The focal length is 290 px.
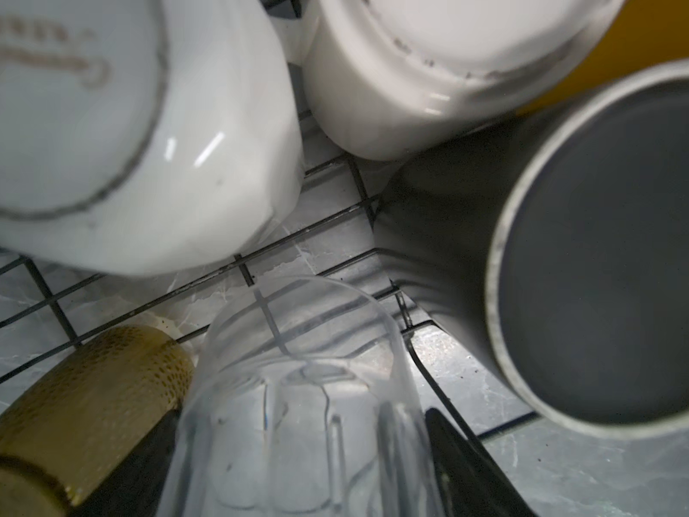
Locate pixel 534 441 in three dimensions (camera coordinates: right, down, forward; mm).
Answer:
(137, 126, 231)

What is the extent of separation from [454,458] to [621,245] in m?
0.060

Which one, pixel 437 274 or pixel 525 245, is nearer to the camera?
pixel 525 245

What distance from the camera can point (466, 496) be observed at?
73mm

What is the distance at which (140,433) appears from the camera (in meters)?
0.110

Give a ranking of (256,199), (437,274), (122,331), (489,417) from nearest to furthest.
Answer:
(256,199), (437,274), (122,331), (489,417)

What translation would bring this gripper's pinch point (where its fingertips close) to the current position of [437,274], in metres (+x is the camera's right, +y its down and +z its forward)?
(0.041, -0.047, 0.000)

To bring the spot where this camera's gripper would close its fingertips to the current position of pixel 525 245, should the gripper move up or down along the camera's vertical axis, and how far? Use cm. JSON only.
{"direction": "up", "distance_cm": 5.5}

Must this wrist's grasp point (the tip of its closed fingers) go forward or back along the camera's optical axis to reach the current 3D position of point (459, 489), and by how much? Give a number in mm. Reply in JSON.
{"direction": "back", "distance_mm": 18}

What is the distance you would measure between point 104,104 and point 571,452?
1.057 feet

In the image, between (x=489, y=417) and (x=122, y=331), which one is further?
(x=489, y=417)

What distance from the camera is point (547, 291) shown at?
6.9cm

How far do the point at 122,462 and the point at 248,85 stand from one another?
0.270ft

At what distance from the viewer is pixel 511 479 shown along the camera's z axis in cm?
23.4

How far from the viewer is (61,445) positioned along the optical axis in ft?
0.281

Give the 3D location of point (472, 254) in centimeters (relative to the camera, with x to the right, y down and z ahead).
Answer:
(3.0, -0.1, 7.3)

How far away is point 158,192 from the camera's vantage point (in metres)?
0.041

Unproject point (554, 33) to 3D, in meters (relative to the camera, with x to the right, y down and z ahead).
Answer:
(0.048, -0.049, 0.075)

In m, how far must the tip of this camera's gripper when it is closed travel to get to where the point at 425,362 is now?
0.134

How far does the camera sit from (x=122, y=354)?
0.126m

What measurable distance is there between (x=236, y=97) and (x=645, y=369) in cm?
10.4

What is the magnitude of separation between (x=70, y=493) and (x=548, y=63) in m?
0.179

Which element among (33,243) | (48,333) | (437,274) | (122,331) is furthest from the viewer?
(48,333)

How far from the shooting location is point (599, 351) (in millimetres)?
74

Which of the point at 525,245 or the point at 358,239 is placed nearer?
the point at 525,245

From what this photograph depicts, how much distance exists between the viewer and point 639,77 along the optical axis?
0.064m

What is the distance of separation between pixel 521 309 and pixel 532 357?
0.011 meters
